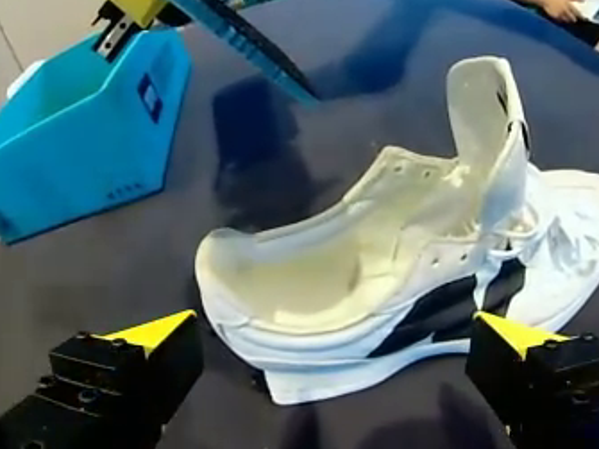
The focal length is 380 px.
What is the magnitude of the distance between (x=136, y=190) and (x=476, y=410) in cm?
40.0

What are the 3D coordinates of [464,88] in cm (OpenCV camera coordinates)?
(7.5, -6.2, 15.4)

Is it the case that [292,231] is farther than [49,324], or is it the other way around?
[49,324]

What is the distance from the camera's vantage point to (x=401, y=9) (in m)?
0.61

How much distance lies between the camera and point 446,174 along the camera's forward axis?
0.627ft

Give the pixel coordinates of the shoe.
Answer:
(403, 254)

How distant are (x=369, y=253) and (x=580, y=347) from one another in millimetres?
164

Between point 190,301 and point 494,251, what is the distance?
0.24m

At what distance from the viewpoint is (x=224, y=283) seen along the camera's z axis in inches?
6.94

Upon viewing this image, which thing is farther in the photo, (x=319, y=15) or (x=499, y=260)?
(x=319, y=15)

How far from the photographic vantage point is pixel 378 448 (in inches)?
7.96

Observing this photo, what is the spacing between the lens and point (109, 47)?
188mm

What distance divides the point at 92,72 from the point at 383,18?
58.1cm

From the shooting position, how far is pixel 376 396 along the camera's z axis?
22.4 cm

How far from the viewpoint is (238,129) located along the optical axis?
465mm

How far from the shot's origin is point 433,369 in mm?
224

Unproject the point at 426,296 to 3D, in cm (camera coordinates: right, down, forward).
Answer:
(5.8, 3.5, 16.8)

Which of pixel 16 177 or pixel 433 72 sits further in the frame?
pixel 433 72
